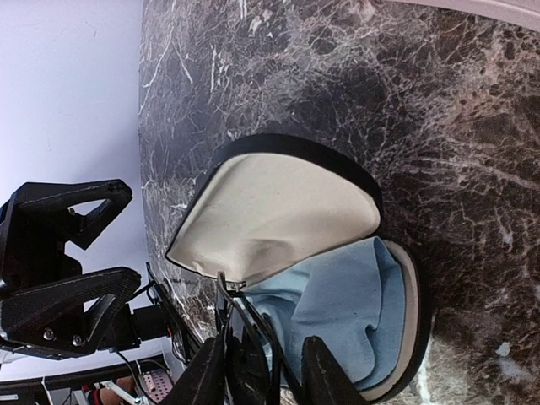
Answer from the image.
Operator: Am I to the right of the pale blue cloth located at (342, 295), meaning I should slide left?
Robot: no
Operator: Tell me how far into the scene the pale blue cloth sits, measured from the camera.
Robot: 0.09 metres
